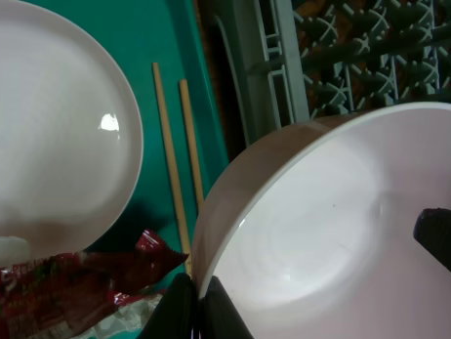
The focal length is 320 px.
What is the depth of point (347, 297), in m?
0.145
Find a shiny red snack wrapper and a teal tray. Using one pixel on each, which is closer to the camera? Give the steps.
Shiny red snack wrapper: at (43, 298), depth: about 20.8 cm
Teal tray: at (144, 30), depth: about 24.7 cm
Compare the depths: 20.8 < 24.7
Closer to the camera: shiny red snack wrapper
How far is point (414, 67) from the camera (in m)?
0.294
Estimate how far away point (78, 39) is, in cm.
21.9
